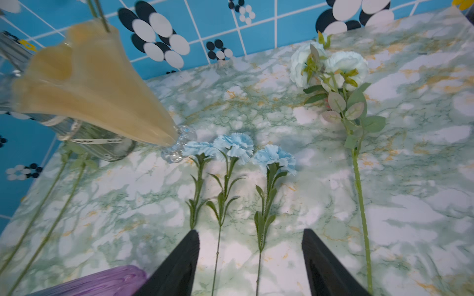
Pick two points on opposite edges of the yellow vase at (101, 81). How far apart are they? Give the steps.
True span ≈ 12.5 cm
Edge pixels: (91, 124), (115, 28)
Span in pixels = √((115 − 91)² + (124 − 28)²) = 99 px
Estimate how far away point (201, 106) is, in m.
0.42
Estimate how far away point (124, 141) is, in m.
0.41
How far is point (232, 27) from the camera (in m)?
0.42
